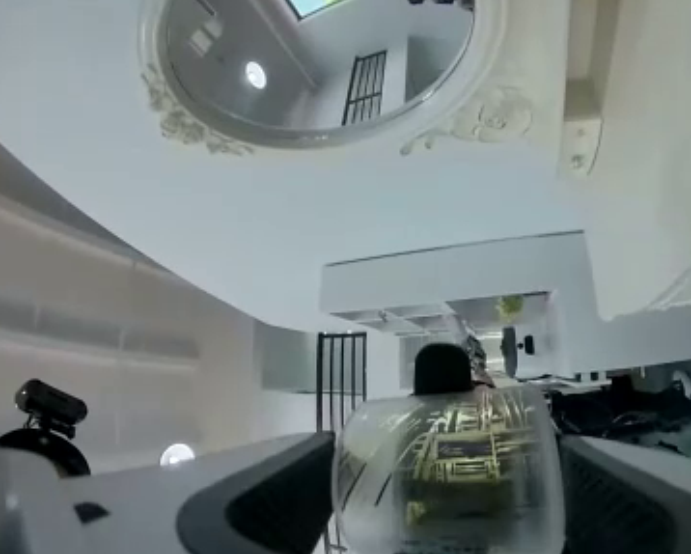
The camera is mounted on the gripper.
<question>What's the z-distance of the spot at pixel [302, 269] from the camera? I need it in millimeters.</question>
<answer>From the lens, the spot at pixel [302, 269] is about 1639 mm away.</answer>
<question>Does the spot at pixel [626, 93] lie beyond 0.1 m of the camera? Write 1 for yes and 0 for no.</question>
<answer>1</answer>
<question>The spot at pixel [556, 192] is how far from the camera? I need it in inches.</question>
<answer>From where the picture was taken, the spot at pixel [556, 192] is about 28.4 in away.</answer>
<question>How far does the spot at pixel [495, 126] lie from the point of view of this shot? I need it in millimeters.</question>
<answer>The distance from the camera to the spot at pixel [495, 126] is 528 mm.</answer>
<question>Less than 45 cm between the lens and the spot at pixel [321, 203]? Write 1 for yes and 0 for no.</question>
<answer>0</answer>
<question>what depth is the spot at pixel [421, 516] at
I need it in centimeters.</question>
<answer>From where the picture was taken, the spot at pixel [421, 516] is about 8.2 cm away.</answer>
